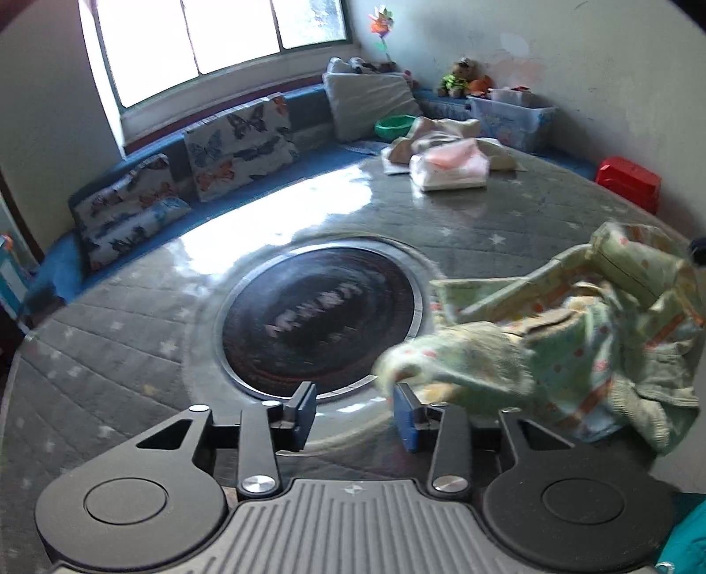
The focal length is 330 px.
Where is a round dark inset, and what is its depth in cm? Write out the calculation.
Position in the image: (317, 317)
Edge pixels: (226, 359), (410, 284)
Apparent span = sqrt((410 - 226)**2 + (359 - 284)**2) = 199 px
True span ~ 21.8 cm
Depth = focal length * true span / apparent span = 330 * 21.8 / 199 = 36.2 cm
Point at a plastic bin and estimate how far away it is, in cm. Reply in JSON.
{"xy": [523, 128], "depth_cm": 131.6}
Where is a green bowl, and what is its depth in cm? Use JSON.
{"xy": [391, 128], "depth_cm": 156.7}
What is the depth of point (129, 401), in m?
0.297
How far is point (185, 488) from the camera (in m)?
0.053
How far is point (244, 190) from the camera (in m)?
1.535
